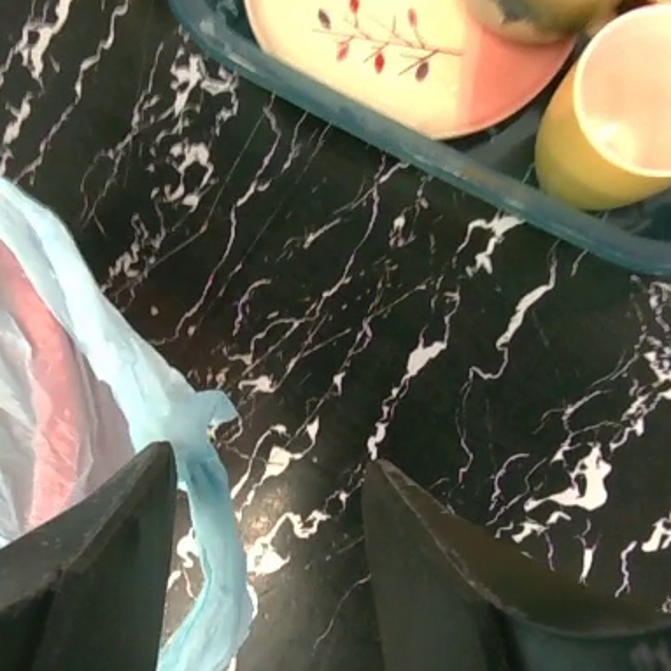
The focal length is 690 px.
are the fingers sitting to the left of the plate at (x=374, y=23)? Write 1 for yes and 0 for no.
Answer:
1
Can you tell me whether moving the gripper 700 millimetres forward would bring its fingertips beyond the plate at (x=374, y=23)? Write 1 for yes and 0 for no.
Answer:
1
